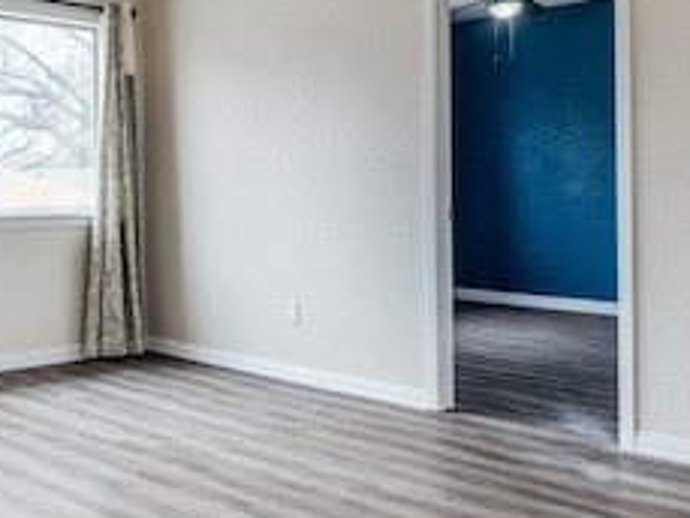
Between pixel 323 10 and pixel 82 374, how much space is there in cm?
251

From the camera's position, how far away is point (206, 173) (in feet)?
18.9

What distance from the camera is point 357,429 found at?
14.4 feet

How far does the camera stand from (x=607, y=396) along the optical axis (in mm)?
5309

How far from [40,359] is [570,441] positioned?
3054 millimetres

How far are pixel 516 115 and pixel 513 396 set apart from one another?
423cm

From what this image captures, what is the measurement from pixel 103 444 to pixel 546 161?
5780mm

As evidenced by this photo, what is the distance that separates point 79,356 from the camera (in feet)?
18.8

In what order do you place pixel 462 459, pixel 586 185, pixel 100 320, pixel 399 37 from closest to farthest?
pixel 462 459
pixel 399 37
pixel 100 320
pixel 586 185

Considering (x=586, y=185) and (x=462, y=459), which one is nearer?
(x=462, y=459)

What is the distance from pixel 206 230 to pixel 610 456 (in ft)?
8.87

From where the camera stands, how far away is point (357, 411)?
475 centimetres

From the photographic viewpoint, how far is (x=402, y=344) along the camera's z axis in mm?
4936

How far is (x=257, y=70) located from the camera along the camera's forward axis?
5.44 metres

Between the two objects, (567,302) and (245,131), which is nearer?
(245,131)

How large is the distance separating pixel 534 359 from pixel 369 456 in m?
2.55

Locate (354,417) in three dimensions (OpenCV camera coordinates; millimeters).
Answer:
(9, 749, 4618)

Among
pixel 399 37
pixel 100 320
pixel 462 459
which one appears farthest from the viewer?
pixel 100 320

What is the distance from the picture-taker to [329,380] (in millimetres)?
5197

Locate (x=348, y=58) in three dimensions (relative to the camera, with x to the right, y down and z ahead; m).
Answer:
(-0.01, -1.09, 5.03)

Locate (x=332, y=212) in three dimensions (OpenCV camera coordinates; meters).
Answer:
(-0.09, -0.27, 5.17)

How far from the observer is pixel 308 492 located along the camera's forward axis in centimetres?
347

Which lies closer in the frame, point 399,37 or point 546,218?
point 399,37
